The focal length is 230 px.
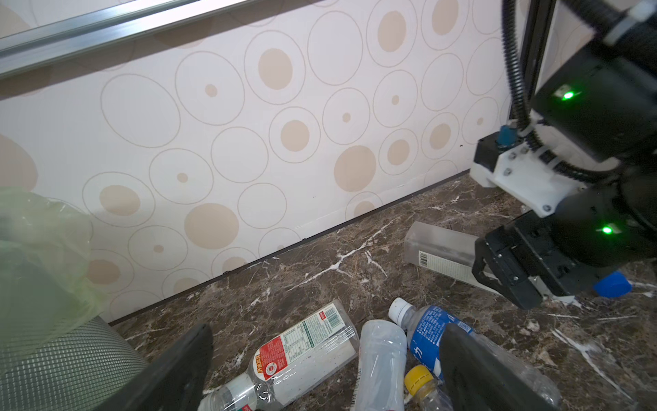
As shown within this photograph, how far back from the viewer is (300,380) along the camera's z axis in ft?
0.89

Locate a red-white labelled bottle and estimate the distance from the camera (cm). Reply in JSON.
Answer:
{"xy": [302, 348], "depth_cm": 28.0}

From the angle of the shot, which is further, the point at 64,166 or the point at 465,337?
the point at 64,166

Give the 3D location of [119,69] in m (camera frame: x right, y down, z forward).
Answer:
(-0.300, -0.185, 0.334)

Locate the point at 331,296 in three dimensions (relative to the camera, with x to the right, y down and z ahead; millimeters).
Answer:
(9, 146, 395)

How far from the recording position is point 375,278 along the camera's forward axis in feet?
1.31

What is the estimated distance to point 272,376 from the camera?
26.3cm

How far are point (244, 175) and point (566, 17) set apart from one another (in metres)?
0.69

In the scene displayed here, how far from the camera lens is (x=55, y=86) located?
1.056 ft

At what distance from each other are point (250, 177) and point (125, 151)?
20.4cm

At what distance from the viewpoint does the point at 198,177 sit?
43.9 cm

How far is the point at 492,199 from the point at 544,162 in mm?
323

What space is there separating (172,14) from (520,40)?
0.67 metres

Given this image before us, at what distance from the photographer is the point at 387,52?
438mm

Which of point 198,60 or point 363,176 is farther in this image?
point 363,176

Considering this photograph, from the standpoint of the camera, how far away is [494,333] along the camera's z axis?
0.29 m

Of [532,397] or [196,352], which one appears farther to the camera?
[196,352]

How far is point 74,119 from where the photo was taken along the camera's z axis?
13.55 inches
